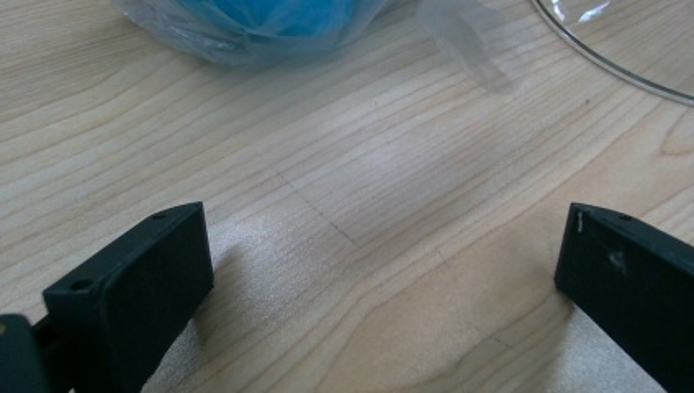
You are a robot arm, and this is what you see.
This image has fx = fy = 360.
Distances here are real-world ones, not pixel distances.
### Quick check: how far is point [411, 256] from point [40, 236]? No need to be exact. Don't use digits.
Eleven centimetres.

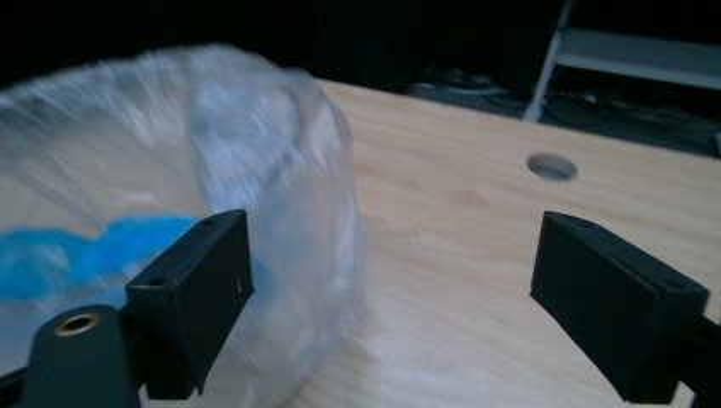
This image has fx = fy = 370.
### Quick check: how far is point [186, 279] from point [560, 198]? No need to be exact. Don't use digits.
Thirty-six centimetres.

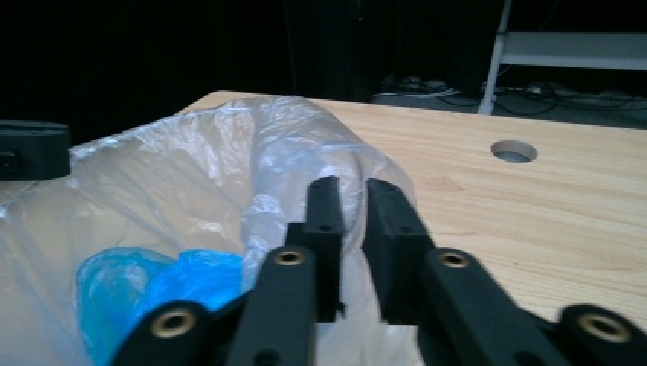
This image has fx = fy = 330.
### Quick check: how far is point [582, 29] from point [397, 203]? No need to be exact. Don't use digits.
Two hundred centimetres.

